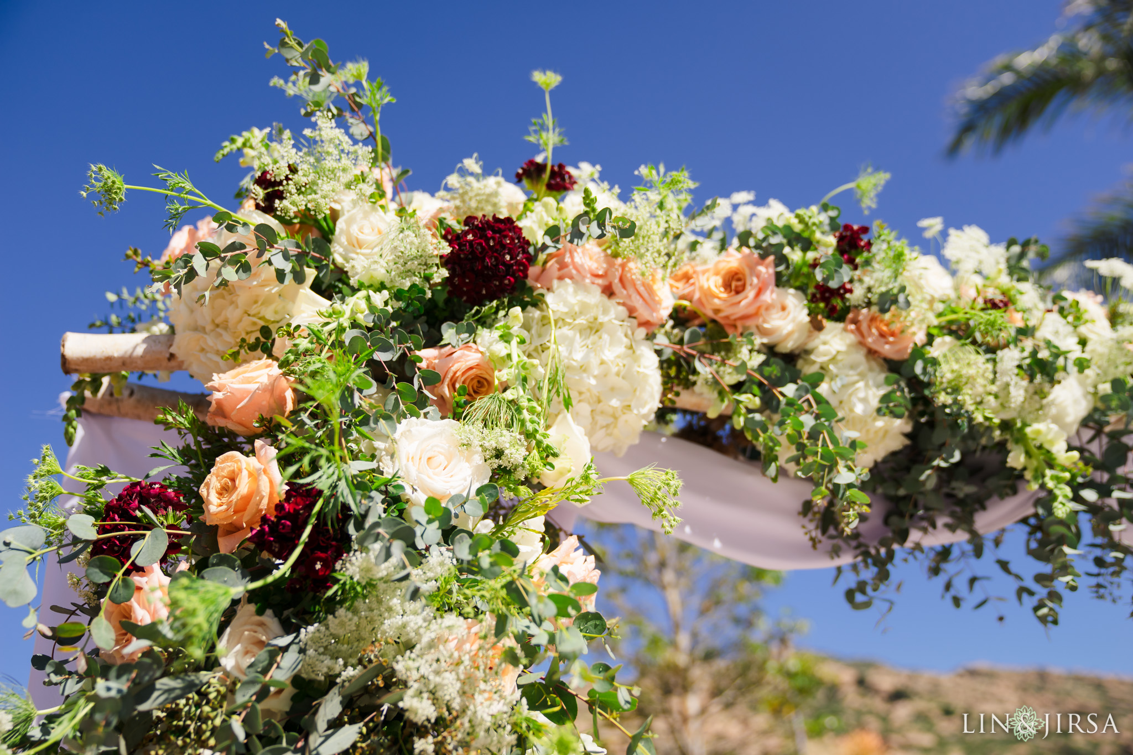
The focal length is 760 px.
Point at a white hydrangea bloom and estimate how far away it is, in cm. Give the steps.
Position in the image: (593, 362)
Opposite edges: (547, 292), (645, 423)
Size in pixels = sqrt((645 - 547)^2 + (423 - 292)^2) = 164 px
Physical size: about 14.5 cm
Distance from the camera = focal length * physical size / size in pixels = 760 * 14.5 / 164 = 67.2 cm
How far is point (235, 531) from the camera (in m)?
0.521
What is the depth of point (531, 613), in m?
0.457
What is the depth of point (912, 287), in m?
0.823
